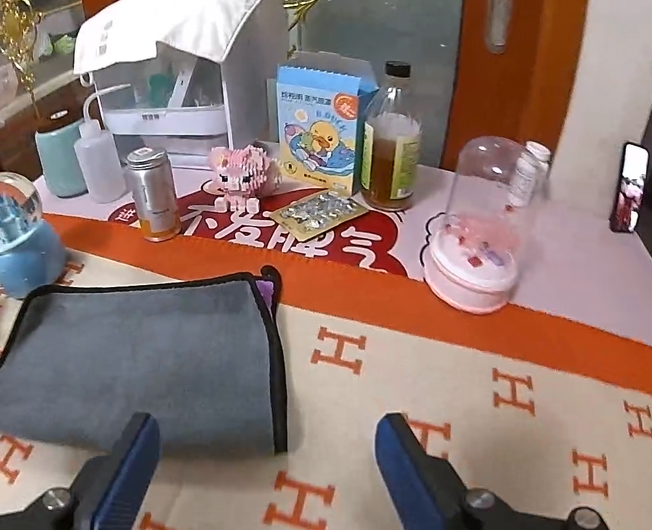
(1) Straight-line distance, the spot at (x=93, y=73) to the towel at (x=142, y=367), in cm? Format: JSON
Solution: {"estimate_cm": 50.0}
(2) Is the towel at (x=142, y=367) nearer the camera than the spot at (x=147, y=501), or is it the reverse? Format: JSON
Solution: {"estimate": "spot at (x=147, y=501)"}
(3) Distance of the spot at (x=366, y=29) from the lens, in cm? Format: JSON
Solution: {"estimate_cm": 58.3}
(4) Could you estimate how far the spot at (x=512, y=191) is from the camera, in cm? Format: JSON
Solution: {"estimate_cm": 34.0}
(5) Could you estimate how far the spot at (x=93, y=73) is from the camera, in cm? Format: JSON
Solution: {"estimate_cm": 51.1}
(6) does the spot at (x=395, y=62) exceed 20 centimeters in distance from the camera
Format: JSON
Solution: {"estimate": true}
